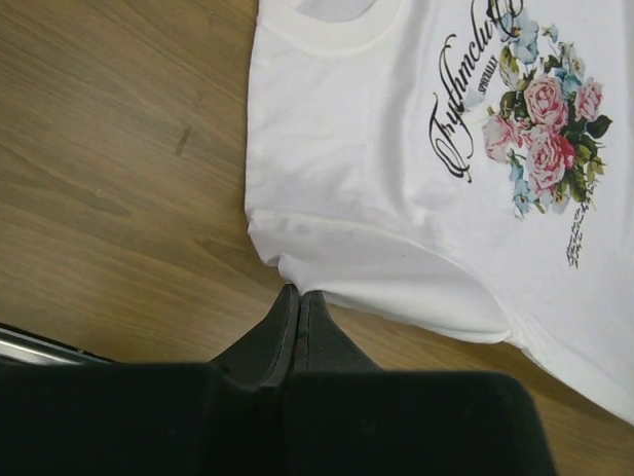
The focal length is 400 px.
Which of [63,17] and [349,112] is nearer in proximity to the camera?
[63,17]

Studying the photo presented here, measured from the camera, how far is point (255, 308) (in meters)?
0.331

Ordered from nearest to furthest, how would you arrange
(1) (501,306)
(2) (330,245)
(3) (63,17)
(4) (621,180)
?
(3) (63,17)
(2) (330,245)
(1) (501,306)
(4) (621,180)

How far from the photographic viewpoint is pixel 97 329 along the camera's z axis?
0.935ft

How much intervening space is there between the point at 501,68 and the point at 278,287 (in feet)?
1.059

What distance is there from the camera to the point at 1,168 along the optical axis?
0.846 feet

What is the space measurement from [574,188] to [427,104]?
0.765 feet

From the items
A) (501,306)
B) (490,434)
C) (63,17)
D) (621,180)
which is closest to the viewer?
(490,434)

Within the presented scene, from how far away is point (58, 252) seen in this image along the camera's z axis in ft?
0.896

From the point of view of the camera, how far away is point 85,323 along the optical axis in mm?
282

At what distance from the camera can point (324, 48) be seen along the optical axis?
337 mm

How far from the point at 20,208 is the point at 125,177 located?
0.068 meters

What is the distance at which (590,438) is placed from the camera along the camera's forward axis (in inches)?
20.64

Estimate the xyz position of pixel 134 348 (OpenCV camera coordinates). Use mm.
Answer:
(-135, 81, 296)

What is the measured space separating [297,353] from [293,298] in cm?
4.1

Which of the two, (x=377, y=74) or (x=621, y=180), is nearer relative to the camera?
(x=377, y=74)

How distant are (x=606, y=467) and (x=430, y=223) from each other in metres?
0.470

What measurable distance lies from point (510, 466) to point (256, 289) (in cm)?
30.9

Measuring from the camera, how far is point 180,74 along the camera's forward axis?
0.973 ft

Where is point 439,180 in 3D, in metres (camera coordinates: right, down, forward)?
(0.118, -0.056, 0.389)

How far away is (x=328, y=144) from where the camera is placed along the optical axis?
34.2cm

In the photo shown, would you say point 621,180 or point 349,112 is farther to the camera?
point 621,180

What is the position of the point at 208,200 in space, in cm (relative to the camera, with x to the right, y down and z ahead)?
(-8.4, -2.8, 31.0)
